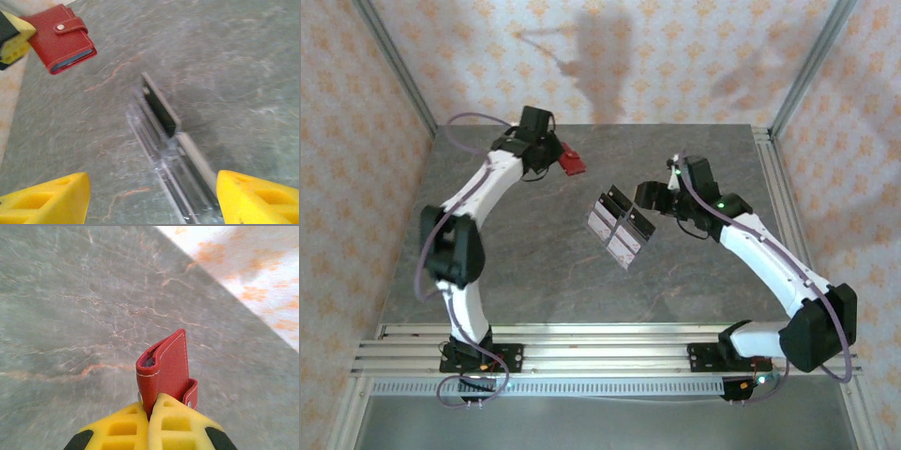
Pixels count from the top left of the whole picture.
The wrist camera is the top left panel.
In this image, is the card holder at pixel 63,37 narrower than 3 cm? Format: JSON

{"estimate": false}

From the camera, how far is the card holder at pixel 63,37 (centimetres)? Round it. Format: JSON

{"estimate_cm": 26}

